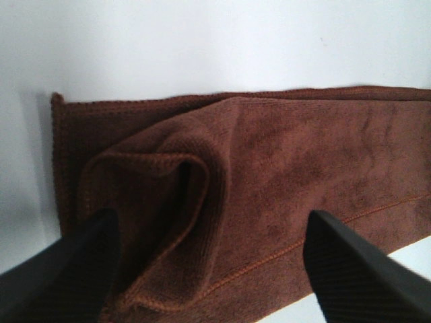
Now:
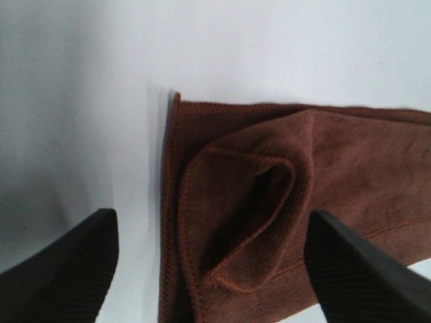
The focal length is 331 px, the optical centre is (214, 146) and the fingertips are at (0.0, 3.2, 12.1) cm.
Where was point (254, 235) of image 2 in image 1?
[172, 245]
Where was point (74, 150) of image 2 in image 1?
out of view
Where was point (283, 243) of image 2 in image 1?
[207, 249]
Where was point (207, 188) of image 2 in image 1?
[115, 199]
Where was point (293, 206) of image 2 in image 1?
[212, 206]
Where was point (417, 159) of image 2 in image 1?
[379, 137]
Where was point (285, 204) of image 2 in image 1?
[204, 205]
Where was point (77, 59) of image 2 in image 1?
out of view
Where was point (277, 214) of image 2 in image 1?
[197, 217]
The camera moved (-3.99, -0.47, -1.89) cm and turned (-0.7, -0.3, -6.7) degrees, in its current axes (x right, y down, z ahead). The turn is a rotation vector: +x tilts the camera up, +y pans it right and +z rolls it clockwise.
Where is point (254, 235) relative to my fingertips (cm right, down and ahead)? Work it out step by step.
Match in image 1: (172, 245)
Lens distortion: small
With the camera's turn undone = (172, 245) rotated by (0.7, 0.3, 6.7) degrees = (163, 235)
Shift in x = 163 - 254 = -91 px
Pixels from centre = 163 - 214 = -51 px
Depth = (focal length * move right - pixels from centre * move ahead) / shift = (331 * (-3.99) - (-51) * (-1.89)) / (-91) = (-1320.69 - 96.39) / (-91) = -1417.08 / (-91) = 15.6 cm
Right of the camera = (x - centre x) * depth / focal length = (254 - 214) * 15.6 / 331 = 1.9 cm
Down from the camera = (y - centre y) * depth / focal length = (235 - 146) * 15.6 / 331 = 4.2 cm
From the fingertips = (right, down, depth) - fingertips = (1.9, 4.2, 15.6) - (0.0, 3.2, 12.1) = (1.9, 1.0, 3.5) cm
If I closed now, would that point be between the fingertips? no
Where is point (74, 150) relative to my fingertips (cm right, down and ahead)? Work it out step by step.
Match in image 1: out of view, so can't triangulate
Depth ~ 12.8 cm
Right of the camera = (x - centre x) * depth / focal length = (74 - 214) * 12.8 / 331 = -5.4 cm
Down from the camera = (y - centre y) * depth / focal length = (150 - 146) * 12.8 / 331 = 0.2 cm
From the fingertips = (right, down, depth) - fingertips = (-5.4, 0.2, 12.8) - (0.0, 3.2, 12.1) = (-5.4, -3.0, 0.7) cm
If I closed now, would that point be between the fingertips? no
